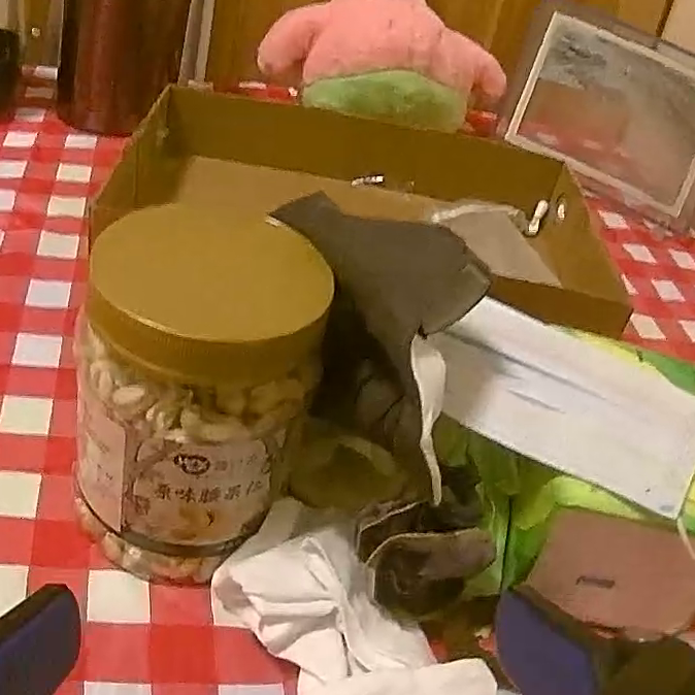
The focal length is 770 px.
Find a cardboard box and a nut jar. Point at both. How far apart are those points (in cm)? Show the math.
Cardboard box: pixel (203, 144), depth ≈ 60.3 cm
Nut jar: pixel (203, 322), depth ≈ 25.3 cm
Difference in the image plane ≈ 19.3 cm
Depth difference = 60.3 - 25.3 = 35.0 cm
Distance = √(difference in the image plane² + depth difference²) = √(19.3² + 35.0²) = 40.0 cm
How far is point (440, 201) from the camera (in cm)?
61.3
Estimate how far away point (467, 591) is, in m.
0.32
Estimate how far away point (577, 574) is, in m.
0.31
